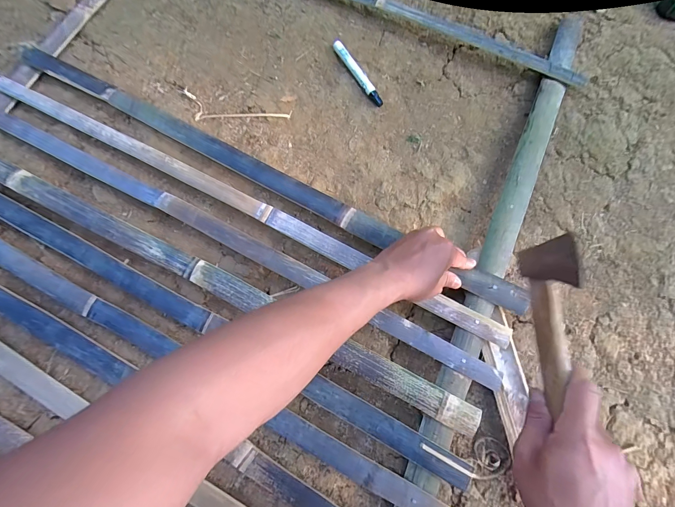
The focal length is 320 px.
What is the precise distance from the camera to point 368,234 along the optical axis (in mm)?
456

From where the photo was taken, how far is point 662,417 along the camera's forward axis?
1.371 feet

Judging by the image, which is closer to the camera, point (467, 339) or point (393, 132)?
point (467, 339)

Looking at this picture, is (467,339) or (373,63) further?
(373,63)

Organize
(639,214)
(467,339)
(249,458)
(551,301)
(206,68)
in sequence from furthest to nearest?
(206,68) → (639,214) → (467,339) → (249,458) → (551,301)

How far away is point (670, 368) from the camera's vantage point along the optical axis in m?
0.434

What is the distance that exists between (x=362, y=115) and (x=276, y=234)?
253 mm

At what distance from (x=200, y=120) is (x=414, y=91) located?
369 millimetres

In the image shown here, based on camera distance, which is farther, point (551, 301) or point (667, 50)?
point (667, 50)

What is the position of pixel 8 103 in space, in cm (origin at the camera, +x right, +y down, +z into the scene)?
(-54.0, -24.5, 53.5)

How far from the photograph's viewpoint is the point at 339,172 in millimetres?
519

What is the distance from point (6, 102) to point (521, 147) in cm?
83.9

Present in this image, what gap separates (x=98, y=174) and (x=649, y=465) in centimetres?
85.4

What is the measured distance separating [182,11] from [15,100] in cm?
32.2

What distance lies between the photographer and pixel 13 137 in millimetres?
511

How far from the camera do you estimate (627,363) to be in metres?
0.433

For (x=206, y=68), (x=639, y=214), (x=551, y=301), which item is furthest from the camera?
(x=206, y=68)

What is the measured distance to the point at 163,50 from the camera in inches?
22.76

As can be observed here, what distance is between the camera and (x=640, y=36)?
588mm

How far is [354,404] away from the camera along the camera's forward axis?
1.298 ft

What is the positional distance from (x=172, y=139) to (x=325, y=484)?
0.535 meters

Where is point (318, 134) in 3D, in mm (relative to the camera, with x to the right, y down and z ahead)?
(-31, -196, 537)

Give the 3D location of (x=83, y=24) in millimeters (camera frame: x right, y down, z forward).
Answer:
(-465, -419, 596)
